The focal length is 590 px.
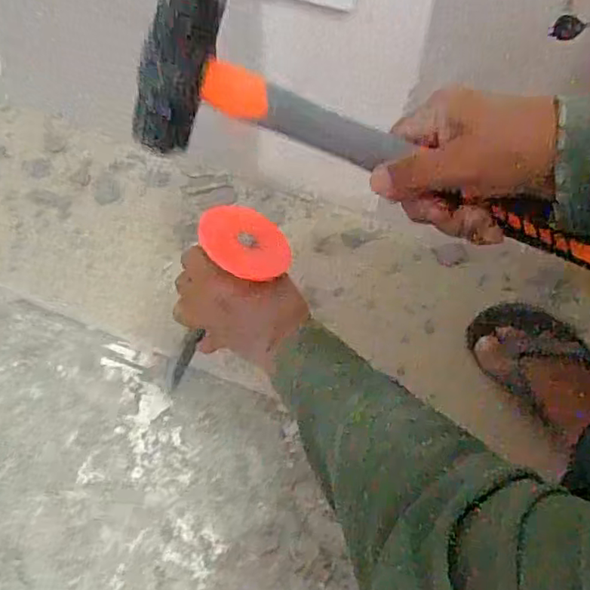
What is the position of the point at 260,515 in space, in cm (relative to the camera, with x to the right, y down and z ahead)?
(-3.3, 21.5, 57.8)

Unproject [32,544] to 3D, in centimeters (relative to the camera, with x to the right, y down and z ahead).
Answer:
(-24.8, 23.6, 56.2)

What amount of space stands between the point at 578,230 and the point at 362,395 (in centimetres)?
16.2

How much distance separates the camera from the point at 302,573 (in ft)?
1.799

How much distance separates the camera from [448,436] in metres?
0.318

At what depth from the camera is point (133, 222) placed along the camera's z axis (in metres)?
0.772

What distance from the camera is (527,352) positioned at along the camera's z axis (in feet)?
2.042

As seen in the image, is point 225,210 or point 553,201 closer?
point 553,201

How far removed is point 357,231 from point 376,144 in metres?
0.400

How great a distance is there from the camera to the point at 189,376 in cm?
65.6

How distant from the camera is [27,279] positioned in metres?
0.730

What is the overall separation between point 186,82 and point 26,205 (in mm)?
507

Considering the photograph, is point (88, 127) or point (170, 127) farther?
point (88, 127)

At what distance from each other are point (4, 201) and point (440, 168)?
0.650 meters

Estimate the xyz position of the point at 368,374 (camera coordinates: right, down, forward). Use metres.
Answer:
(0.048, 0.052, 0.388)

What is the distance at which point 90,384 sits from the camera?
25.96 inches

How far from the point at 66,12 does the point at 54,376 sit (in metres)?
0.430

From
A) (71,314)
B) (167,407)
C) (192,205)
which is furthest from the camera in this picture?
(192,205)

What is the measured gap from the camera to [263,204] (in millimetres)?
783

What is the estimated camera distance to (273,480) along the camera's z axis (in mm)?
593

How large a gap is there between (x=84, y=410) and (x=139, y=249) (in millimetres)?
215

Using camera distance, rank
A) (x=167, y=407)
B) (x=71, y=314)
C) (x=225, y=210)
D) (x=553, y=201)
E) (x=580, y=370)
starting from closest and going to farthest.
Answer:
(x=553, y=201)
(x=225, y=210)
(x=580, y=370)
(x=167, y=407)
(x=71, y=314)

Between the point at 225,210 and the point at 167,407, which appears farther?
the point at 167,407
